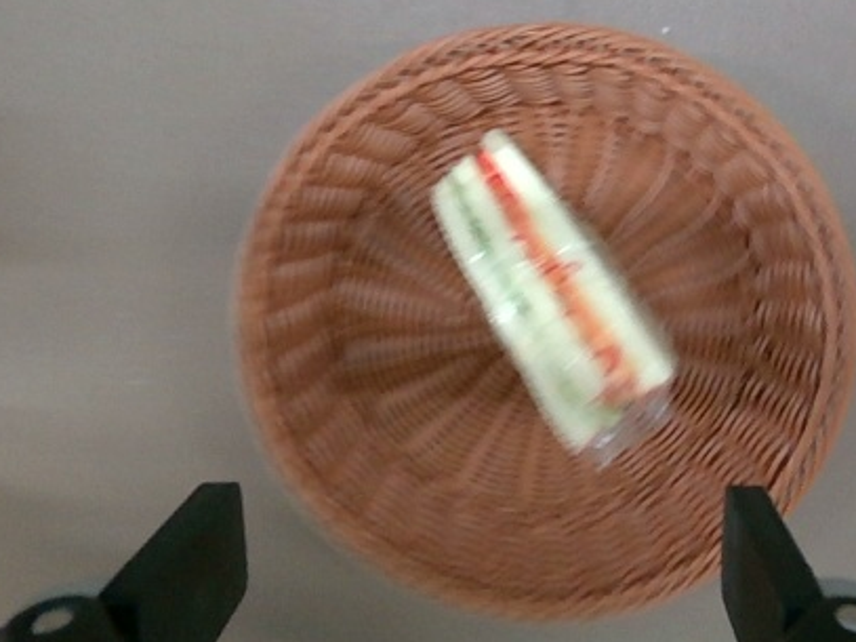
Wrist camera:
the sandwich L/R: Right
fingertip plane to the sandwich: 0.170 metres
